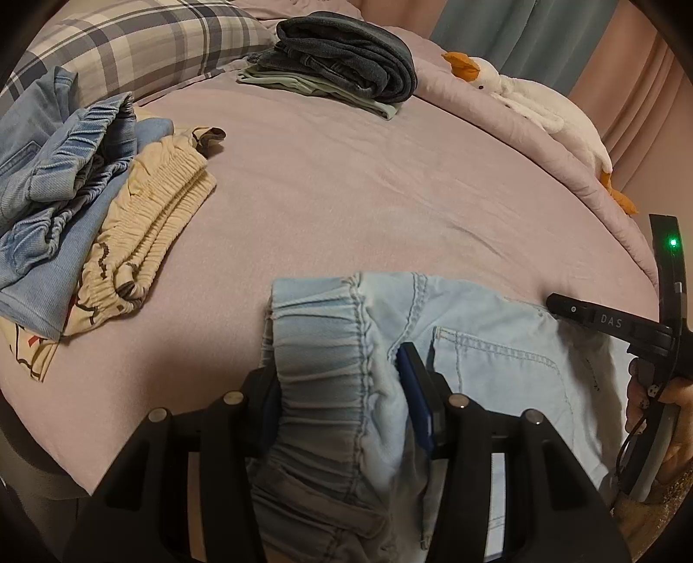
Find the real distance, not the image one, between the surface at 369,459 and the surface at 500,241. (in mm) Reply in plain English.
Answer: I'd say 218 mm.
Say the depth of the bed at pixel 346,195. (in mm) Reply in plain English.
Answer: The bed at pixel 346,195 sits about 187 mm away.
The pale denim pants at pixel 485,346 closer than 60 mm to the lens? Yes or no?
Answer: No.
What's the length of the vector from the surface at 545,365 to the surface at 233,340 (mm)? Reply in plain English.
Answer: Looks like 195 mm.
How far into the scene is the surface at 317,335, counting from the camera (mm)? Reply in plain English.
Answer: Roughly 100 mm from the viewpoint.
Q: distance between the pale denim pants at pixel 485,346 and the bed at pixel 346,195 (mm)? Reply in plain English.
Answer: Somewhere around 138 mm.
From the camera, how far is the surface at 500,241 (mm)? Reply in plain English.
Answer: Somewhere near 217 mm.
